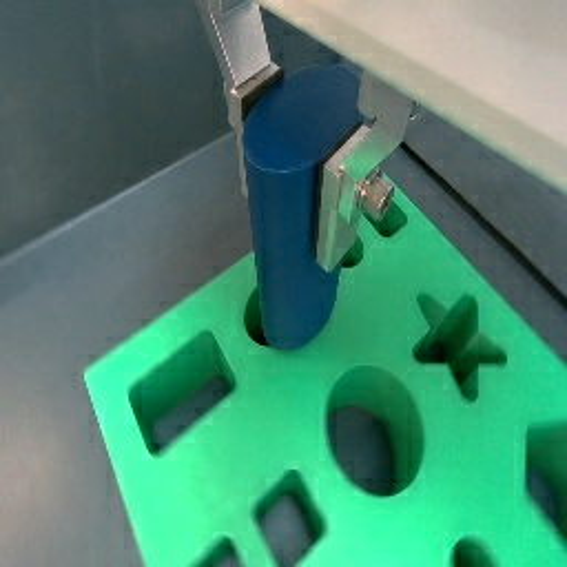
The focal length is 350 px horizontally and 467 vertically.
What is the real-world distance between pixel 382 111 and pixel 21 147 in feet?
0.893

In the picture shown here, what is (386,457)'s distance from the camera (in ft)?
0.734

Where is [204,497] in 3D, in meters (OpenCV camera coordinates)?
(-0.035, 0.078, 0.166)

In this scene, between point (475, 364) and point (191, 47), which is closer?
point (475, 364)

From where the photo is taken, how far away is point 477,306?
21.8cm

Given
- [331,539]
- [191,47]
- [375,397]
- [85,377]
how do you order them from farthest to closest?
[191,47]
[375,397]
[85,377]
[331,539]

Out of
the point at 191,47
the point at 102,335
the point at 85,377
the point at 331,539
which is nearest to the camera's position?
the point at 331,539

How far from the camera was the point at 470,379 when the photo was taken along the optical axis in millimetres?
203

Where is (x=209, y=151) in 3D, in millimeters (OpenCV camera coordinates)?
(-68, -99, 346)

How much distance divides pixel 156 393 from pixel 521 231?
30.8 cm

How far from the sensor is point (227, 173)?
0.333 metres

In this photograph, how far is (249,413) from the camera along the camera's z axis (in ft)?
0.605

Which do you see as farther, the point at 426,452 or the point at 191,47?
the point at 191,47

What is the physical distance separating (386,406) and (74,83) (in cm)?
28.1

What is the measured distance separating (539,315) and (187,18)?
1.105 feet

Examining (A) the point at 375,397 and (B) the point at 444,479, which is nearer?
(B) the point at 444,479

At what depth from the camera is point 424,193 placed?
0.329 meters

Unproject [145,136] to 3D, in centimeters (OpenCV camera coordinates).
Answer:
(-11.8, -9.8, 30.6)

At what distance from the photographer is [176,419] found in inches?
8.98

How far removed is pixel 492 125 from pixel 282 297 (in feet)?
0.331

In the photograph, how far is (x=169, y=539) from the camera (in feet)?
0.518

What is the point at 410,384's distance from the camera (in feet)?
0.636

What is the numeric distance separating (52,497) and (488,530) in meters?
0.242
